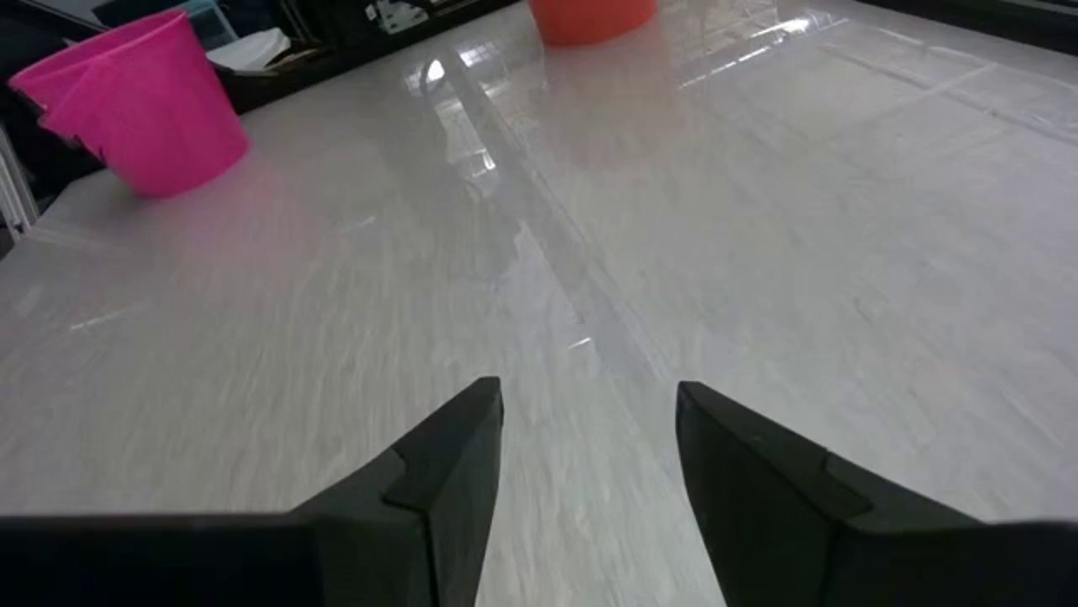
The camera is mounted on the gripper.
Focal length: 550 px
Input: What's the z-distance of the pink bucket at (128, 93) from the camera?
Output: approx. 420 mm
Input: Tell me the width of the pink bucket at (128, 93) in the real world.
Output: approx. 118 mm
